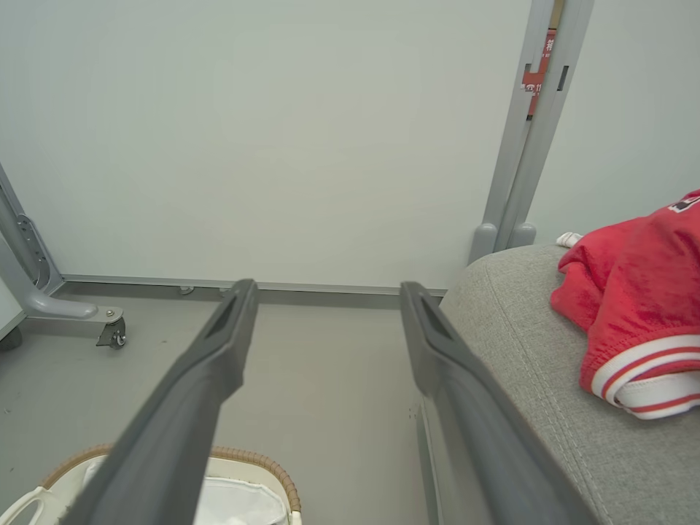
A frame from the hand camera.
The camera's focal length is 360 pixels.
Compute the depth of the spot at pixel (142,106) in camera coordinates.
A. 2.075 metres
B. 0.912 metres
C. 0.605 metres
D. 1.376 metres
C
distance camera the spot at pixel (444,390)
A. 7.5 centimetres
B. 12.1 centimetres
A
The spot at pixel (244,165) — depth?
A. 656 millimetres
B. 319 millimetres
A
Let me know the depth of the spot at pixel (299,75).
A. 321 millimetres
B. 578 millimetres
B
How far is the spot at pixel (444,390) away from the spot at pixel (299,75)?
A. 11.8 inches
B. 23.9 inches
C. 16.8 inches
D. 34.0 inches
B
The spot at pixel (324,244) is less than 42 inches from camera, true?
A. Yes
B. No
A
